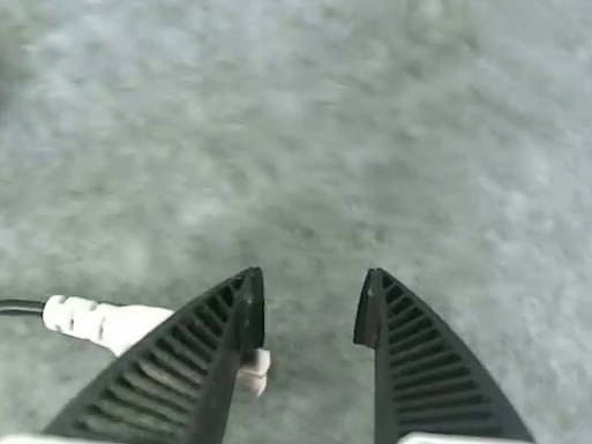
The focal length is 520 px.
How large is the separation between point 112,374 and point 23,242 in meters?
0.06

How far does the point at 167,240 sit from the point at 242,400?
4.5 centimetres

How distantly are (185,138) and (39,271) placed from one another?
4.8cm

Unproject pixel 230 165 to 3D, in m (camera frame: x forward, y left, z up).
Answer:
(0.136, 0.017, 0.015)

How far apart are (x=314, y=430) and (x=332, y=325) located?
0.089 ft

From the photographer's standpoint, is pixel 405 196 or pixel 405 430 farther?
pixel 405 196

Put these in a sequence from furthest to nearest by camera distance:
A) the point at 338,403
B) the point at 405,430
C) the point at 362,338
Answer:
1. the point at 338,403
2. the point at 362,338
3. the point at 405,430

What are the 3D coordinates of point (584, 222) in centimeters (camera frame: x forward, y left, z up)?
(15.0, -8.4, 0.0)

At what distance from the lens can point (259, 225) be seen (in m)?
0.14

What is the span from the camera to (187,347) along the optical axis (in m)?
0.10

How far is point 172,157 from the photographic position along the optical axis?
0.440ft

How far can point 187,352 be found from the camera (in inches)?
3.88

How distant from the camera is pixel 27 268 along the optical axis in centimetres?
12.8

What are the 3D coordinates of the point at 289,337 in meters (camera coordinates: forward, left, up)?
(0.137, 0.002, -0.030)

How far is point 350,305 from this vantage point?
0.14 m

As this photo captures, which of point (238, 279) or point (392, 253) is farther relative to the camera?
point (392, 253)

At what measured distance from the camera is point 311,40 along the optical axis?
5.52 inches

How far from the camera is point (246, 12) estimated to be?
138mm

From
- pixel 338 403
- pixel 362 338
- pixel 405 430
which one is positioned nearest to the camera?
pixel 405 430

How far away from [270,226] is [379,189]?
0.03 metres

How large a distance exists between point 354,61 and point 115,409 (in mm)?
104

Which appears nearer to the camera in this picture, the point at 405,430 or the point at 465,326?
the point at 405,430

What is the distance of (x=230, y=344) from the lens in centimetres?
10.7
